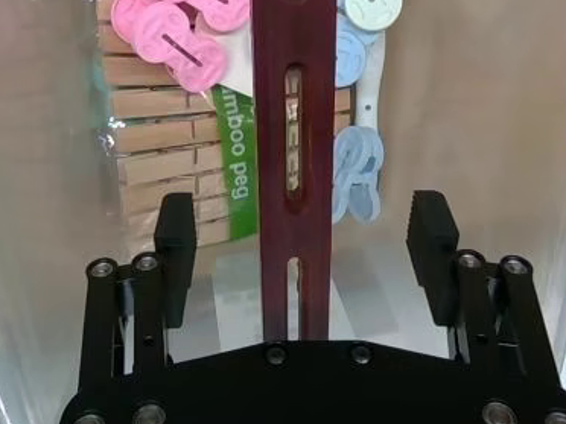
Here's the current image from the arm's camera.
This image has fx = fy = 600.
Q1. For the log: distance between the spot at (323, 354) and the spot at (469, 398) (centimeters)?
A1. They're about 2.9 cm apart.

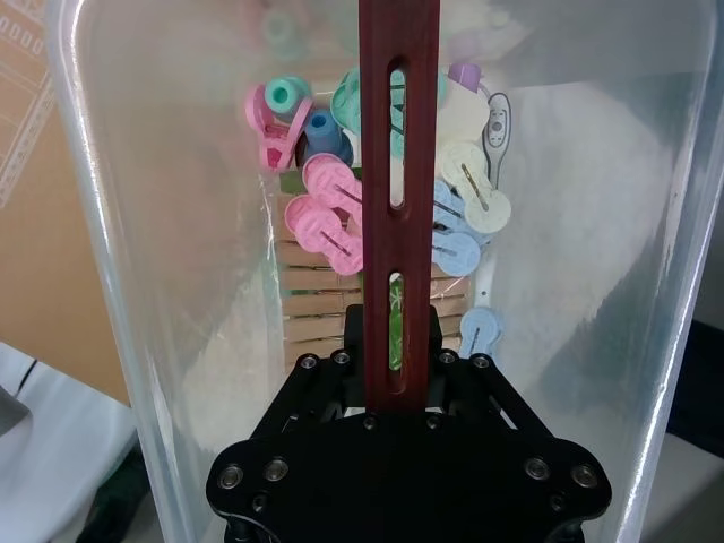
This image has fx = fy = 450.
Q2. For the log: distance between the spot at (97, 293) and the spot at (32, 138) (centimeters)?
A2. They're about 15.6 cm apart.

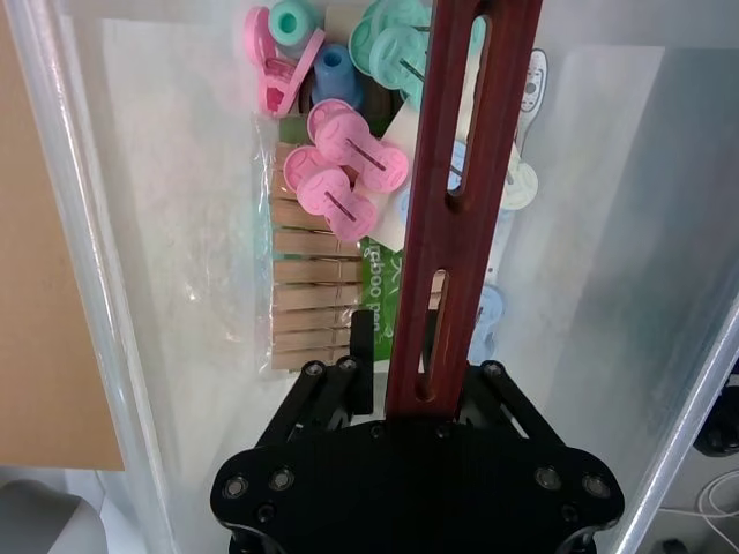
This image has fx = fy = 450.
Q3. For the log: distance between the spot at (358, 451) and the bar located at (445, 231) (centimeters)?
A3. They're about 6.1 cm apart.

